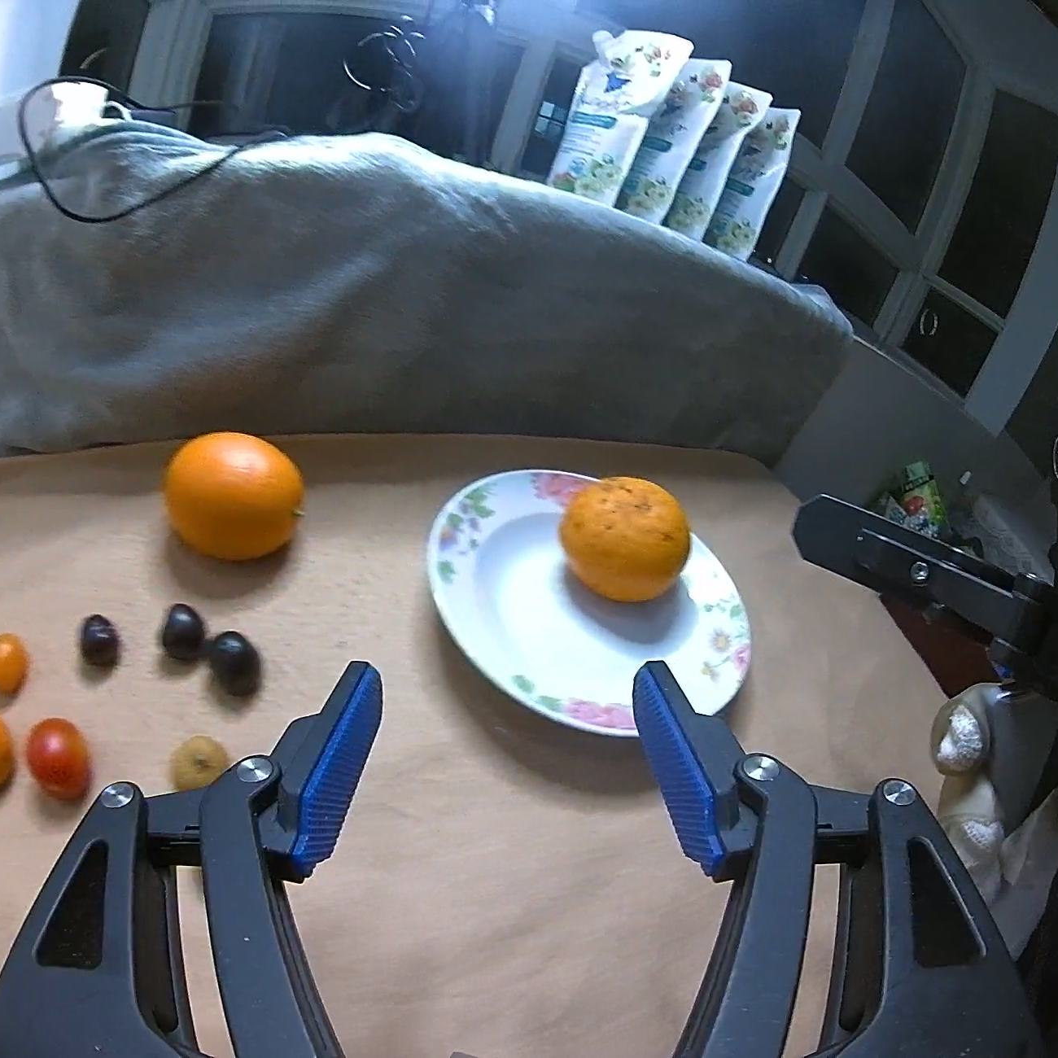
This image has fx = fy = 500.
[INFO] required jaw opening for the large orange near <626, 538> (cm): 7.1
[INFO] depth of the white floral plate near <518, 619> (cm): 25.6
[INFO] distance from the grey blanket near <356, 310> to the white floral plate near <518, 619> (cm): 18.9
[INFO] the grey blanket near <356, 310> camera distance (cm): 24.4
